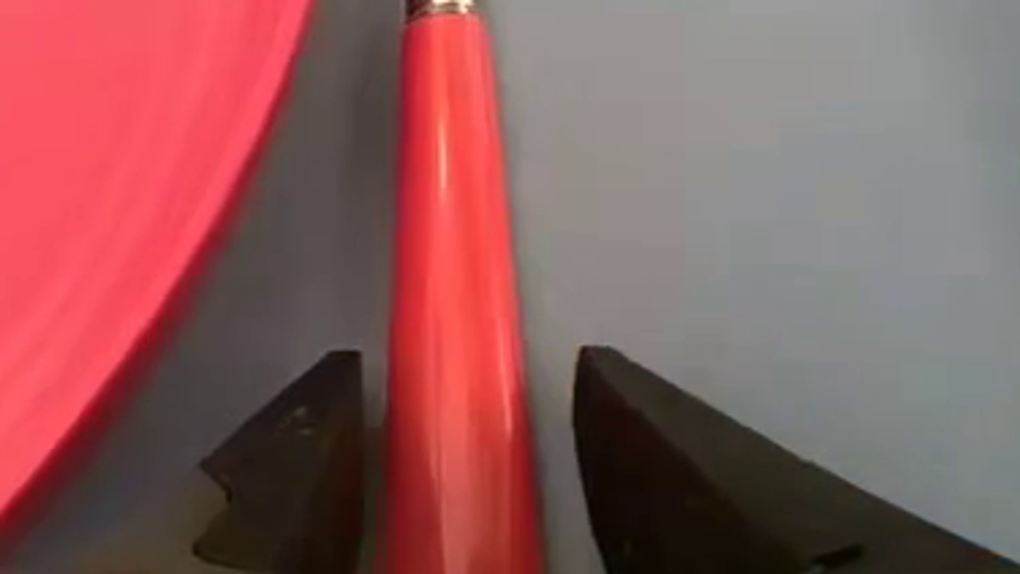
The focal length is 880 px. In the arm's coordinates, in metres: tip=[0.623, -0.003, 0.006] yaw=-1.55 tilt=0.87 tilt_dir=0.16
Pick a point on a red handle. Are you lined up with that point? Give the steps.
Red handle: pixel (450, 270)
Going straight down, the gripper lands at: (469, 402)
Error right in the image: about -0.001 m
Error up in the image: about 0.011 m
Image right, in the arm's axes = (cos(yaw), sin(yaw)) = (cos(-1.55), sin(-1.55)) = (0.021, -1.000)
Image up, in the arm's axes = (-sin(yaw), cos(yaw)) = (1.000, 0.021)
Move = error right * image right + error up * image up = -0.001 * (0.021, -1.000) + 0.011 * (1.000, 0.021) = (0.011, 0.001) m
New position = tip + move = (0.623, -0.003) + (0.011, 0.001) = (0.634, -0.002) m
Distance to move = sqrt(0.011^2 + 0.001^2) = 0.011 m
Lined up (within 0.02 m)? 0.011 < 0.02, so yes
